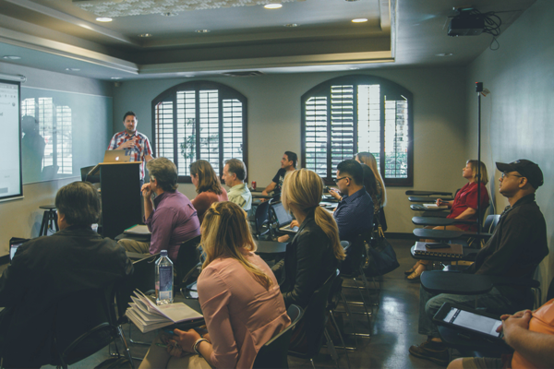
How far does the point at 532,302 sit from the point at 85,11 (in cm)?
519

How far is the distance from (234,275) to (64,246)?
0.92 meters

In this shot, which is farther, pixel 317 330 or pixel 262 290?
pixel 317 330

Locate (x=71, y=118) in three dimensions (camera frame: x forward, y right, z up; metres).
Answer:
(6.64, -3.30, 1.06)

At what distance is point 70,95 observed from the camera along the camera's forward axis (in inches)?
260

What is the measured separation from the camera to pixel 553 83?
2.89 m

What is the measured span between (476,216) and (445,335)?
114 inches

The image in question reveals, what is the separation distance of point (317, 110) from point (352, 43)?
1.25m

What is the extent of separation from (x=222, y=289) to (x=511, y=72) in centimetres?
371

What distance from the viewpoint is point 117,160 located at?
5125 mm

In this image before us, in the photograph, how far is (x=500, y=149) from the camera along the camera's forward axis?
4.34 meters

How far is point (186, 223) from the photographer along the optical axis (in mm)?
3191

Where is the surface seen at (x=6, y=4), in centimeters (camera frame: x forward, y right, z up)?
(438, -287, 192)

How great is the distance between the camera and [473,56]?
552 cm

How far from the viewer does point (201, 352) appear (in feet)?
5.56

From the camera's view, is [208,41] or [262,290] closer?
[262,290]

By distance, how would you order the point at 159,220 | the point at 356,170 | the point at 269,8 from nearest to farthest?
1. the point at 159,220
2. the point at 356,170
3. the point at 269,8

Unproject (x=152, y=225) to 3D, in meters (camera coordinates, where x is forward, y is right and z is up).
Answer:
(3.12, -0.94, -0.31)

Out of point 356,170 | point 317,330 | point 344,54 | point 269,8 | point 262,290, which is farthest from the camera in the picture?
point 344,54

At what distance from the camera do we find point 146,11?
4211 millimetres

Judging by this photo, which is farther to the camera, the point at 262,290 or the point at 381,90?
the point at 381,90

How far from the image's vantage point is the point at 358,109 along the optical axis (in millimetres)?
6832

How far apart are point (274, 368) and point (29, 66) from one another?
19.7 ft
